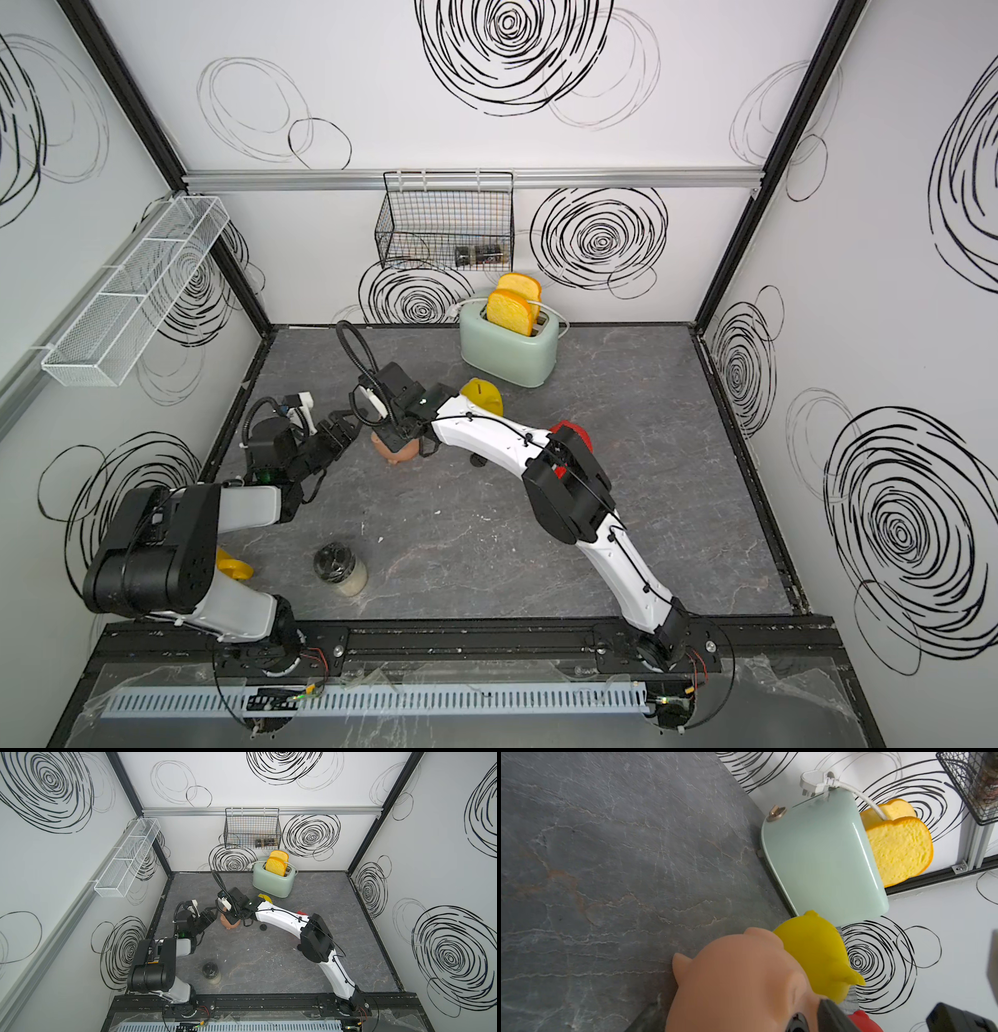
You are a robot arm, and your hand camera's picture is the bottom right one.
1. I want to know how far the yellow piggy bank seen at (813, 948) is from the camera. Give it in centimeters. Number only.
28.2
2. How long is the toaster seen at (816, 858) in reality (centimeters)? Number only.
21.9
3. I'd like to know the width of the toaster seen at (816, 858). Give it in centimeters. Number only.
15.2
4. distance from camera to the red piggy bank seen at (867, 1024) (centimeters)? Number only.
38.4
